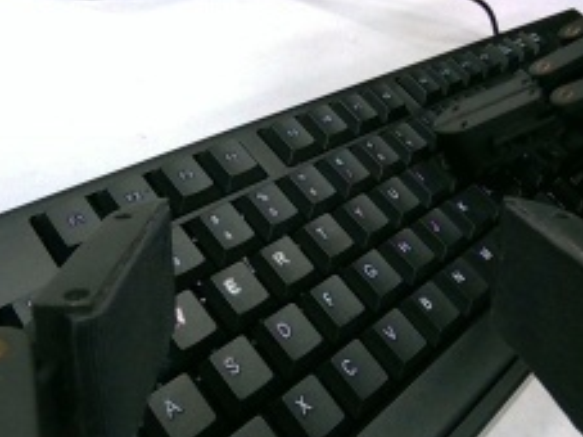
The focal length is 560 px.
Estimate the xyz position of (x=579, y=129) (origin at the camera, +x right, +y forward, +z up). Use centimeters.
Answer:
(10.6, 20.3, 3.3)

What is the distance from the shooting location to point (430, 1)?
1.202ft

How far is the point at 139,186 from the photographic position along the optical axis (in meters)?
0.17

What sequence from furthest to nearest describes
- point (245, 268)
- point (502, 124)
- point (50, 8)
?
1. point (50, 8)
2. point (502, 124)
3. point (245, 268)

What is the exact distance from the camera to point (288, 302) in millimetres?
169

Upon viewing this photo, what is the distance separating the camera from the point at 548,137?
21.4 centimetres

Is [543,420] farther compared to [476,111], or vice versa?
[476,111]

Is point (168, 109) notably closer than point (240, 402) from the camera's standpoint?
No

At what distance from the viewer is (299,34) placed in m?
0.29

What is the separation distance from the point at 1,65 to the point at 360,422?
186 mm

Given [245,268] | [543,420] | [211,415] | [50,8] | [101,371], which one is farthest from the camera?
[50,8]

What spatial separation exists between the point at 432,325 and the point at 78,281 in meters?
0.13

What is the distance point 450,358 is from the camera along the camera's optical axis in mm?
171

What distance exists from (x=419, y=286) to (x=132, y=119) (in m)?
0.13

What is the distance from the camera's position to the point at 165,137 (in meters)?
0.22

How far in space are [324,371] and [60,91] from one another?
0.15 metres

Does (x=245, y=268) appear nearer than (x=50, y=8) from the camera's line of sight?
Yes

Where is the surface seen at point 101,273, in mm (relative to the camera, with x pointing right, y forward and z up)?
(-26, 75, -7)

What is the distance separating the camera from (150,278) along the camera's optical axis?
8.9cm

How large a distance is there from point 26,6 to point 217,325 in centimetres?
17.7

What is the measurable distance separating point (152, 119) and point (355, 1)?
0.17 metres

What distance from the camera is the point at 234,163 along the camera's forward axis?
18.7cm

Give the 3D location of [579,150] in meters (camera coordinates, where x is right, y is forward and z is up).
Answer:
(0.139, 0.268, 0.033)
